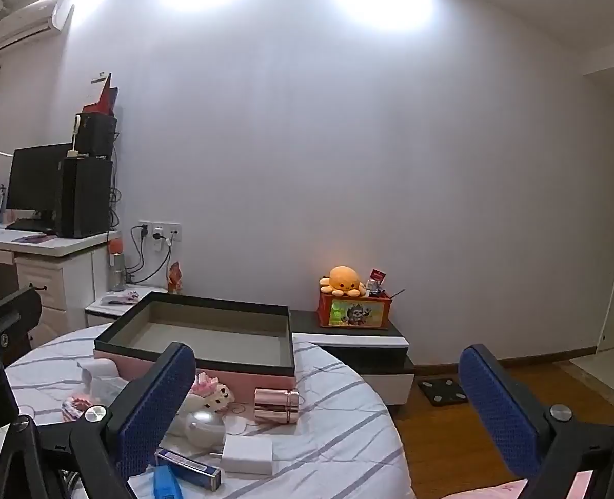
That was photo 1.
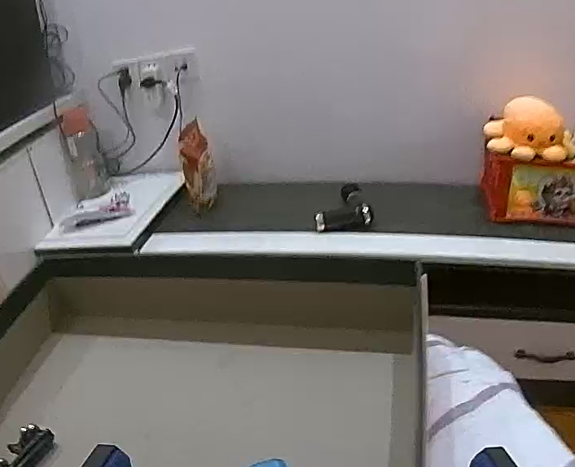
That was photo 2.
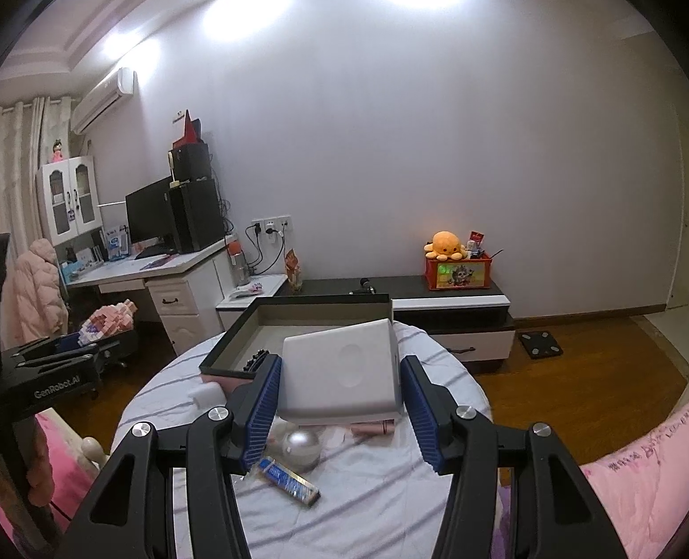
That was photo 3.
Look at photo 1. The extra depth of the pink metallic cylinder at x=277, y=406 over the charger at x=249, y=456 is 0.08 m.
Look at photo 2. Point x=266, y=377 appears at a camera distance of 0.30 m.
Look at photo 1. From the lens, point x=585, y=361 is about 1.81 m away.
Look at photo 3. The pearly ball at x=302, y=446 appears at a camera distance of 0.25 m.
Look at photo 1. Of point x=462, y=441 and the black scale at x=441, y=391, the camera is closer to point x=462, y=441.
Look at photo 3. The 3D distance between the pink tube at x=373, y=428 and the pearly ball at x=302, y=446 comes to 0.08 m.
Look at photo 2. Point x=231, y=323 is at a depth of 0.34 m.
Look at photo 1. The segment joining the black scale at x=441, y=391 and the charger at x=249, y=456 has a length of 1.64 m.
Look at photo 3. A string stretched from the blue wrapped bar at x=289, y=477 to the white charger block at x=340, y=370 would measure 0.22 m.
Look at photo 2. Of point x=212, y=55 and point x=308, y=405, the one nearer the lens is point x=308, y=405.
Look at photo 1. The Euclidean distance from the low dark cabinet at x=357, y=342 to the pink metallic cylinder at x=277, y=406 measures 1.02 m.
